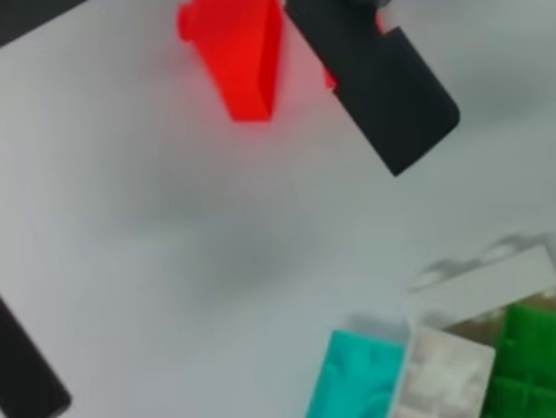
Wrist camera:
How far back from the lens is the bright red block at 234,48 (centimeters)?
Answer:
~24.5 cm
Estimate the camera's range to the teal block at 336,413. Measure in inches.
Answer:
~8.3 in
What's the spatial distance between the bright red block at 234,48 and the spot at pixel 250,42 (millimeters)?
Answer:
~4 mm
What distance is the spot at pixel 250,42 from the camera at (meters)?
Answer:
~0.244 m
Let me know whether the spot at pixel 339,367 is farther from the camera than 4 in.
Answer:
yes
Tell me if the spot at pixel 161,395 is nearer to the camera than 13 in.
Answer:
yes
